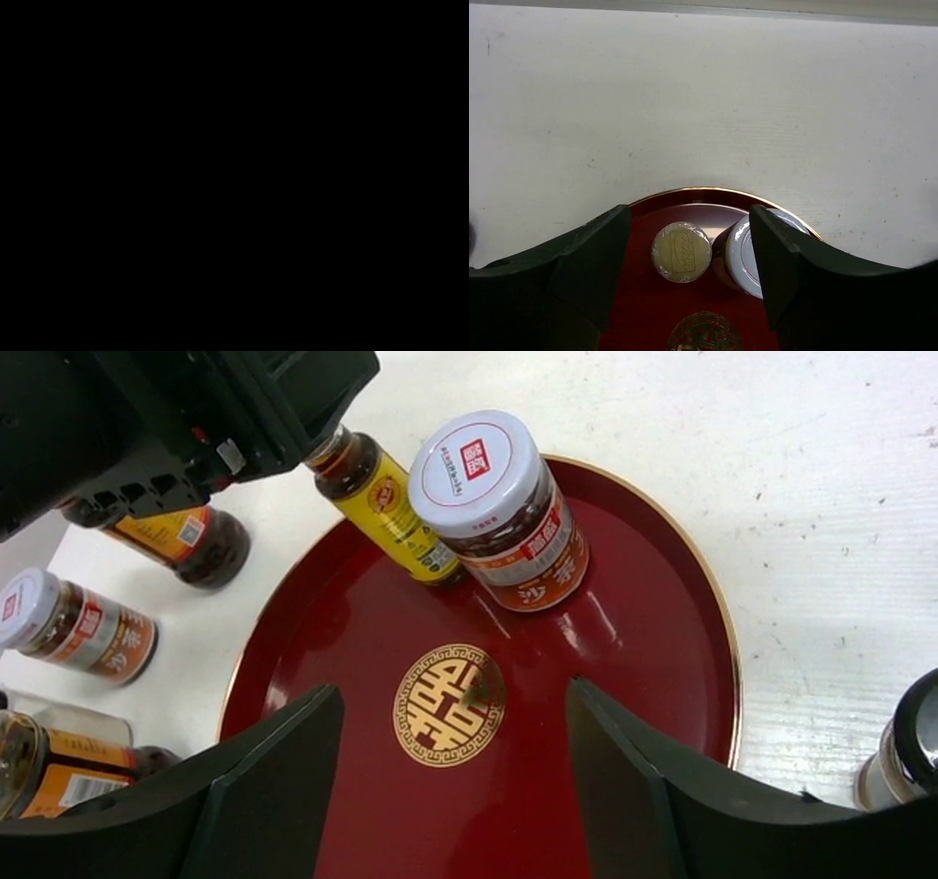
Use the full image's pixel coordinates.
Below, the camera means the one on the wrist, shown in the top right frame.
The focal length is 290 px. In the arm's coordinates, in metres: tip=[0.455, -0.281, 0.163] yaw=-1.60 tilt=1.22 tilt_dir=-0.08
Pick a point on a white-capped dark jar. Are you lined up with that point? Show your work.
White-capped dark jar: at (741, 252)
Going straight down, the gripper lands at: (676, 243)
Offset right in the image ≈ 0.040 m
Offset up in the image ≈ -0.018 m
Image right, in the arm's axes = (cos(yaw), sin(yaw)) = (cos(-1.60), sin(-1.60)) = (-0.029, -1.000)
Image up, in the arm's axes = (-sin(yaw), cos(yaw)) = (1.000, -0.029)
Move = offset right * image right + offset up * image up = 0.040 * (-0.029, -1.000) + (-0.018) * (1.000, -0.029) = (-0.019, -0.039) m
Goal = tip + move = (0.455, -0.281) + (-0.019, -0.039) = (0.436, -0.320) m
Distance to move = sqrt((-0.019)^2 + (-0.039)^2) = 0.043 m
Lined up (within 0.02 m)? 0.043 >= 0.02, so no
